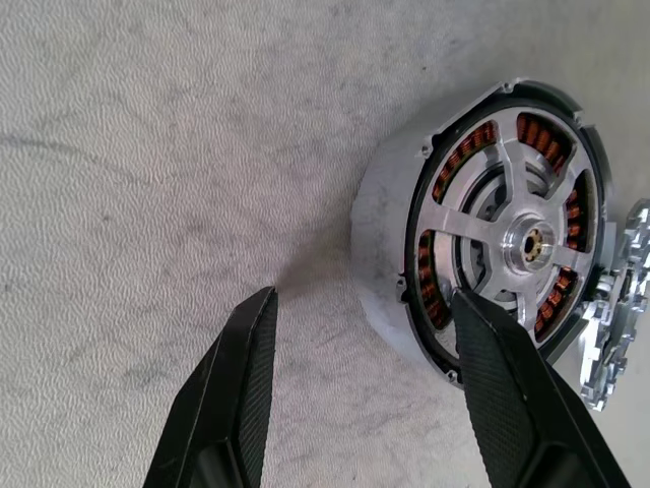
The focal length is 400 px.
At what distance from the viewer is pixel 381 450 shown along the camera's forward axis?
137 mm

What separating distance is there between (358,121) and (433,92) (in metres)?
0.030

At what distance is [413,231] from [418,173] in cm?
1.4

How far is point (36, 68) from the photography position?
81 millimetres

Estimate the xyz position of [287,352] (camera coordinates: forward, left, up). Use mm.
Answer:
(115, 9, -31)

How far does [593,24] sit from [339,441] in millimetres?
191

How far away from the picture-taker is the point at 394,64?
4.78 inches

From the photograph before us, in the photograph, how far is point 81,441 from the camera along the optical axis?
9.2cm

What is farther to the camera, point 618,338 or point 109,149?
point 618,338

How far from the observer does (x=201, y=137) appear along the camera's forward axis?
97mm

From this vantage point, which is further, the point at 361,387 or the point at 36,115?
the point at 361,387

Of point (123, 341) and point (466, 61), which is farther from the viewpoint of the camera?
point (466, 61)

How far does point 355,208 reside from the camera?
0.116 metres

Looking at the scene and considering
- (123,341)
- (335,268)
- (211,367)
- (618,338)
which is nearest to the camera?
(211,367)

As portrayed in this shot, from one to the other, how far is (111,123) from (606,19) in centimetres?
19.7

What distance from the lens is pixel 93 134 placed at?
8.7 cm

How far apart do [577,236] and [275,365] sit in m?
0.111

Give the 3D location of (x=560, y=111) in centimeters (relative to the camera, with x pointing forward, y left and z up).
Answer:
(12.0, -7.2, 4.0)

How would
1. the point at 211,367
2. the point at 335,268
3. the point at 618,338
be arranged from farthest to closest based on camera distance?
the point at 618,338 > the point at 335,268 > the point at 211,367

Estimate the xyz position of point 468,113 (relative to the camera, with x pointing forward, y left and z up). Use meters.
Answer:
(0.105, -0.039, 0.034)

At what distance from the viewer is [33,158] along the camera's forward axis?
82 millimetres

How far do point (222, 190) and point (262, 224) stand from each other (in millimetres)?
14

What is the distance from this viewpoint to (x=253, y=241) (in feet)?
0.349
